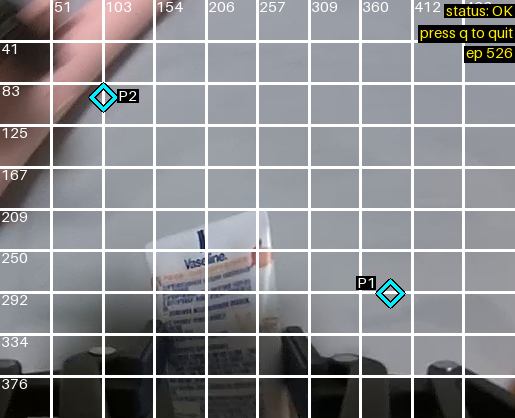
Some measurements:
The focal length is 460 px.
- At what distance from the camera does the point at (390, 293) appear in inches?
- Depth: 6.1 in.
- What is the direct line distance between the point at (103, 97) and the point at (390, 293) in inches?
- ~5.2 in
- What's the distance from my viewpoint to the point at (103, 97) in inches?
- Estimated at 6.7 in.
